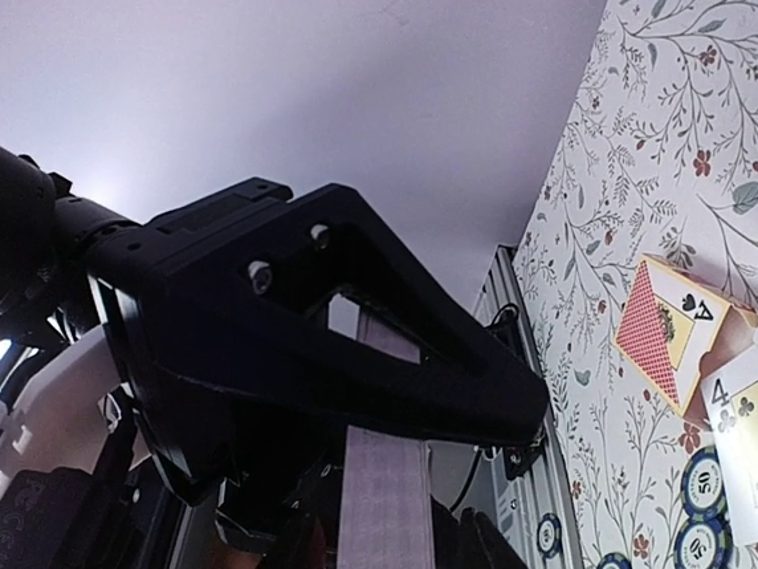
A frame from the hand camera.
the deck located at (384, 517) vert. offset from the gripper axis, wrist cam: Up: 26mm.
